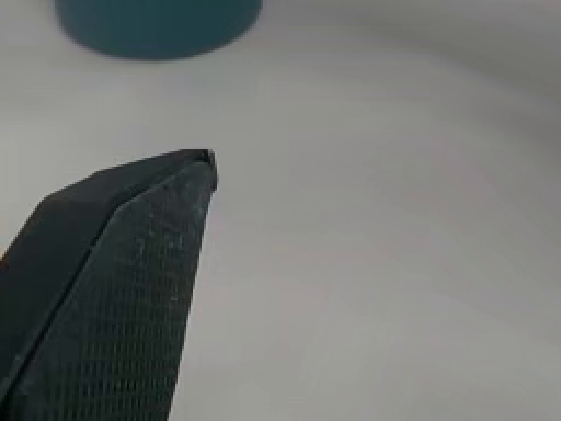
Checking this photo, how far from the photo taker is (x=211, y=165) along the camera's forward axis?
0.348 ft

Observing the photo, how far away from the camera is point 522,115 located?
0.928 ft

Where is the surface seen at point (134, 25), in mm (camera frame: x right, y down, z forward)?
(-49, -64, 303)

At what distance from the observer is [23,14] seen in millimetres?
336

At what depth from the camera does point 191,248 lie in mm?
101

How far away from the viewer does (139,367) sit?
0.083 meters

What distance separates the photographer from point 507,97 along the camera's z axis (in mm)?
290

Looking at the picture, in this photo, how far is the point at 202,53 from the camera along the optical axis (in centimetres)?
31.4

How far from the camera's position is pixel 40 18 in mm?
334

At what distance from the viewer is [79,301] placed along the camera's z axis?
2.85 inches
